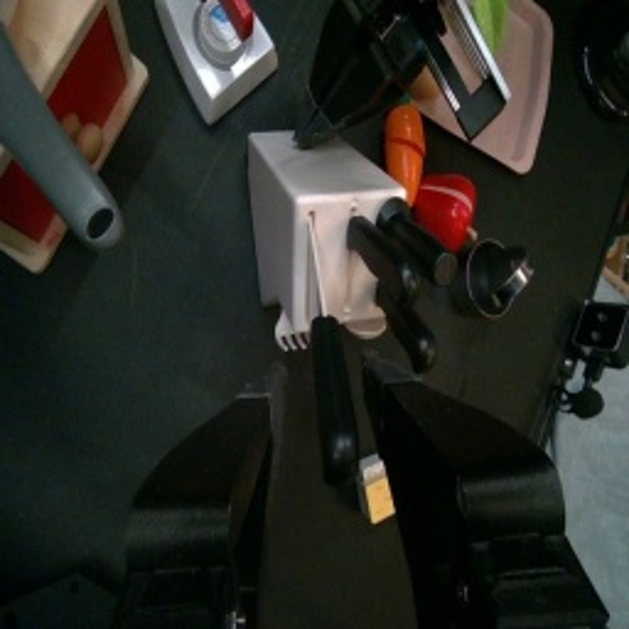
camera-to-point at 205,57 distance: 30.0 cm
direct distance the point at 477,507–the point at 205,57: 31.3 cm
the point at 42,300 ↔ the point at 534,25 distance: 52.8 cm
sensor-to-point at 477,507 distance: 7.2 cm
